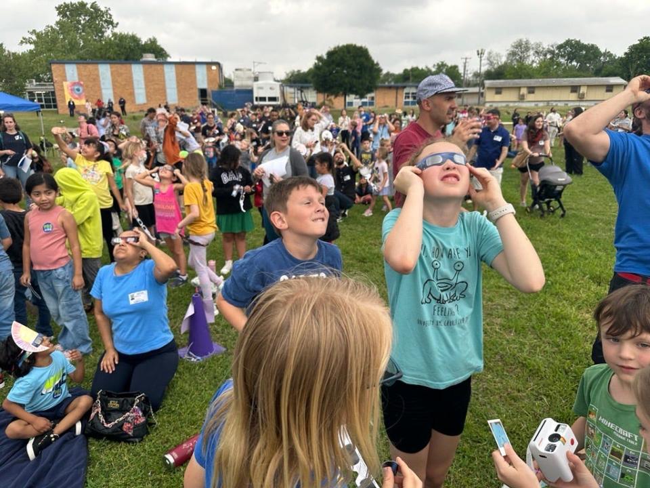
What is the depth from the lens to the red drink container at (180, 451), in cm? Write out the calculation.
Opposite edges: (163, 460), (198, 437)
Actual size across the view ~ 29.1 cm
Size in pixels = sqrt((198 - 163)**2 + (460 - 437)**2) = 42 px
Focal length ~ 420 px
Depth = focal length * actual size / size in pixels = 420 * 29.1 / 42 = 291.0 cm
